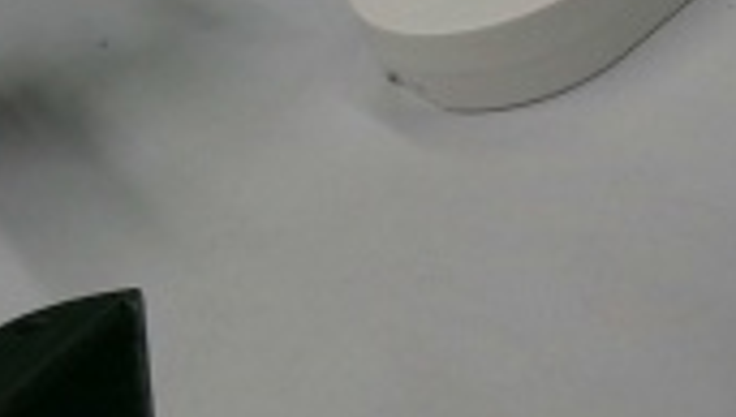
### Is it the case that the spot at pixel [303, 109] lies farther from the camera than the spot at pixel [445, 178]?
Yep.

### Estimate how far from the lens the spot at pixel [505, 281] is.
23.1 cm.

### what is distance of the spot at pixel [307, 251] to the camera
27.1 cm.

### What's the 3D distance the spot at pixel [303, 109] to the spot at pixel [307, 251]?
6.9 cm.

